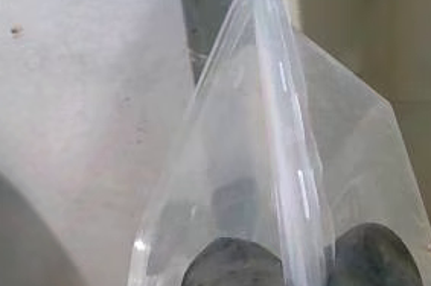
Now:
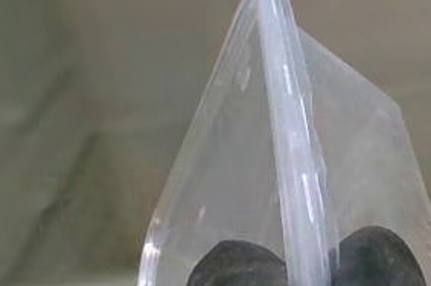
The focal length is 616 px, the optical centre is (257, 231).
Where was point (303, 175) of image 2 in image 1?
moved
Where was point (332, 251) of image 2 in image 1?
moved
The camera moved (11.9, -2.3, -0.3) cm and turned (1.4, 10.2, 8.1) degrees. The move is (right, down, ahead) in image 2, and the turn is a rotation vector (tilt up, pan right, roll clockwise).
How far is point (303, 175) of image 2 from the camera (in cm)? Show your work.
Match in image 1: it moved, so can't triangulate
Estimated depth: about 9.6 cm
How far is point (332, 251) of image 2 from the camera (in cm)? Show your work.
Match in image 1: it moved, so can't triangulate
Estimated depth: about 8.9 cm
